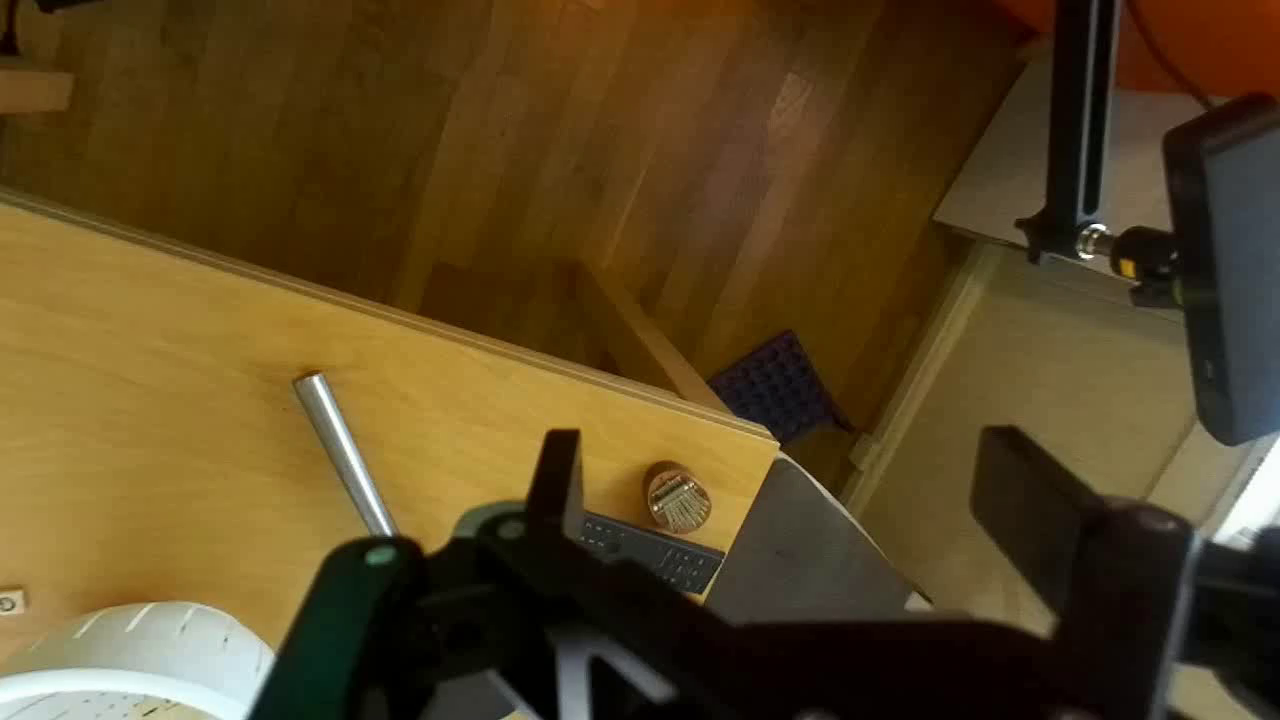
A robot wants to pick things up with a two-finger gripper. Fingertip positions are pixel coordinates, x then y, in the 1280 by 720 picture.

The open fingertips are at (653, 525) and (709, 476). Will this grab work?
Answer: No

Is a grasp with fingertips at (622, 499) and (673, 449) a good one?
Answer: No

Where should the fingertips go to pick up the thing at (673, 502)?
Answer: [[632, 493], [715, 514]]

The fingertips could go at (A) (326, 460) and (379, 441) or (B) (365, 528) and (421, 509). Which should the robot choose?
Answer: A

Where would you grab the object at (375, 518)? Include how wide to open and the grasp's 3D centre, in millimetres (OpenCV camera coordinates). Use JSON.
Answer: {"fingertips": [[317, 462], [385, 435]], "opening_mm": 53, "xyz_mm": [-218, 63, 545]}

